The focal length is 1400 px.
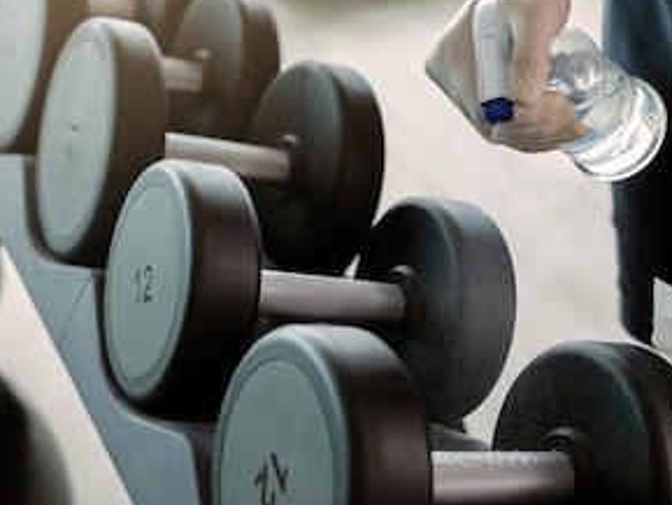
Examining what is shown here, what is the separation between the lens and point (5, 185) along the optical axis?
1389 millimetres

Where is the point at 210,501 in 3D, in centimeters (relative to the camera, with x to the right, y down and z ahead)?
(-8, 17, 95)

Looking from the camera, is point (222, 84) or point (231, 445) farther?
point (222, 84)

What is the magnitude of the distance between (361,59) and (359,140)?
1.99m

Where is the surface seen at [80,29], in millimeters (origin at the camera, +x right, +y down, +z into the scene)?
(-233, -203, 1289)

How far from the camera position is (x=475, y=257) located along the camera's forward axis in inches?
41.8

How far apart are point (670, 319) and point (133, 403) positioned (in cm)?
42

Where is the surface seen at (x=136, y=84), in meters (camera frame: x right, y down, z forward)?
(-0.17, -0.14, 1.20)

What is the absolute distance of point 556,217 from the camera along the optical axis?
8.85 ft

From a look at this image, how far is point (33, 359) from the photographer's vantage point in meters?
2.20

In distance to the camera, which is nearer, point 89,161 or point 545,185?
point 89,161

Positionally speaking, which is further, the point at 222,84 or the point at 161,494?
the point at 222,84

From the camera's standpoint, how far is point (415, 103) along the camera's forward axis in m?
3.04

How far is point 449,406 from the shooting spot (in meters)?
1.09

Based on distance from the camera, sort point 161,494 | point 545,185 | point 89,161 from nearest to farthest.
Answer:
point 161,494, point 89,161, point 545,185

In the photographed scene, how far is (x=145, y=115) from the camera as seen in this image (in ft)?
3.92

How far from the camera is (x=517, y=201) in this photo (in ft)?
8.97

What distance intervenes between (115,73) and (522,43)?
1.13ft

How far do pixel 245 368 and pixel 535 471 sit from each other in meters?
0.20

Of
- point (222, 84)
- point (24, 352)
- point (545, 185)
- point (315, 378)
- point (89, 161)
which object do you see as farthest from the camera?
point (545, 185)

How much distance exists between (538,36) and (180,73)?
0.47 metres

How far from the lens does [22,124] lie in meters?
1.41

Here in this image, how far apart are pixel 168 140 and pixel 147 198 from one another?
0.22 m
